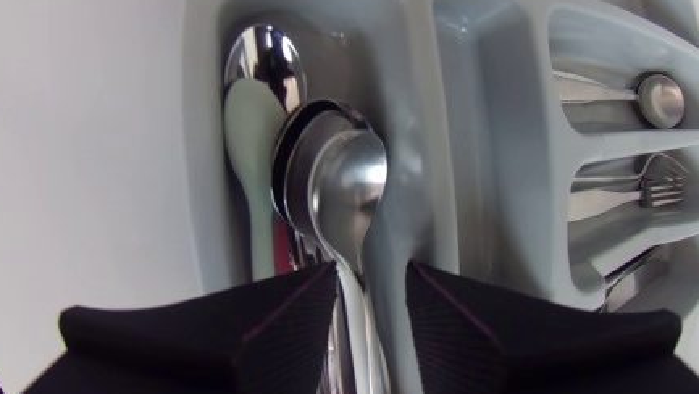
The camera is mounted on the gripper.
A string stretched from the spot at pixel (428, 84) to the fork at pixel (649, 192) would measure 8.9 inches.
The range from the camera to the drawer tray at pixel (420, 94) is 4.0 inches.
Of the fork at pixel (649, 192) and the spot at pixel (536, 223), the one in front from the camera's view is the spot at pixel (536, 223).
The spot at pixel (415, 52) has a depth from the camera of 4.0 inches.
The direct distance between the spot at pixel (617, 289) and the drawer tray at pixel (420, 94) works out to 8.4 inches.
